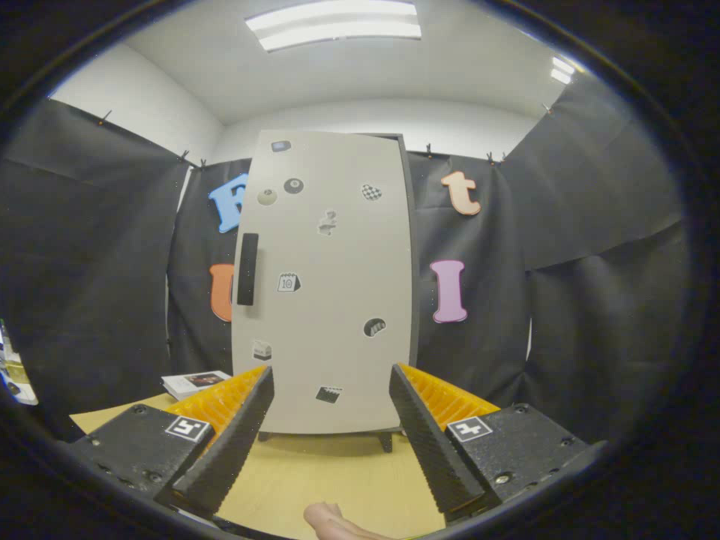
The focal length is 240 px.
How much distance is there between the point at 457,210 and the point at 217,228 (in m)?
1.257

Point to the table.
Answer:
(321, 472)

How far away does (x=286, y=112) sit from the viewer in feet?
5.769

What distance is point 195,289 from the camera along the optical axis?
1.055 metres

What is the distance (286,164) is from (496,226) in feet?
3.287

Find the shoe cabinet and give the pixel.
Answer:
(325, 285)

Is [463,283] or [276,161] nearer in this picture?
[276,161]

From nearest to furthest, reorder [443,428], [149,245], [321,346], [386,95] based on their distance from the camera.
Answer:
[443,428]
[321,346]
[149,245]
[386,95]

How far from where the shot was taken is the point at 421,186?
1.148 meters

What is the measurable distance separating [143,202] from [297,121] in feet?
5.059

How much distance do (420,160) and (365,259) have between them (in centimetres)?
98.9

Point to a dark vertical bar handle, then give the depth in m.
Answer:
(247, 268), 0.462 m

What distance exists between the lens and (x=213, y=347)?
3.281 ft

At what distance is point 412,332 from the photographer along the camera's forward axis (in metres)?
0.489

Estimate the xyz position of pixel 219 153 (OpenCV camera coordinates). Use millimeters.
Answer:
(-1310, -1320, 1777)

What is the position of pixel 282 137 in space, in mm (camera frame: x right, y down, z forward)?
(-194, -412, 532)

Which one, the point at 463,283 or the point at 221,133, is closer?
the point at 463,283

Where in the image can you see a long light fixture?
[334,24]

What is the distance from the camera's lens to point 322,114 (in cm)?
170.3

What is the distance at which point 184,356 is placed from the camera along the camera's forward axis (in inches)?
39.12

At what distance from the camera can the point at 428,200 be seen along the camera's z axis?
1.134m
